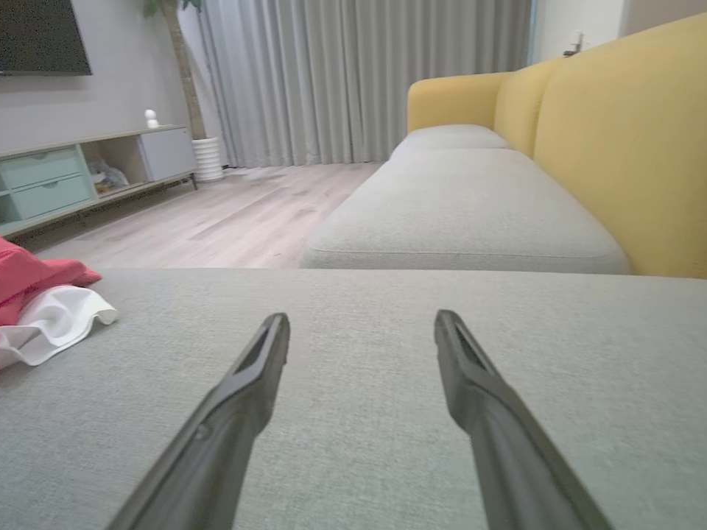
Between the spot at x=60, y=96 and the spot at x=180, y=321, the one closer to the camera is the spot at x=180, y=321.
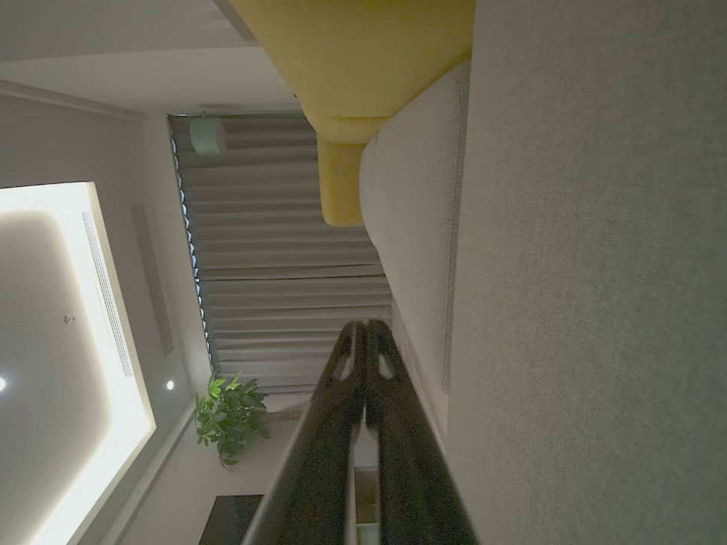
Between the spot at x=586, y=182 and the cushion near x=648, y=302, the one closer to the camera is the cushion near x=648, y=302.
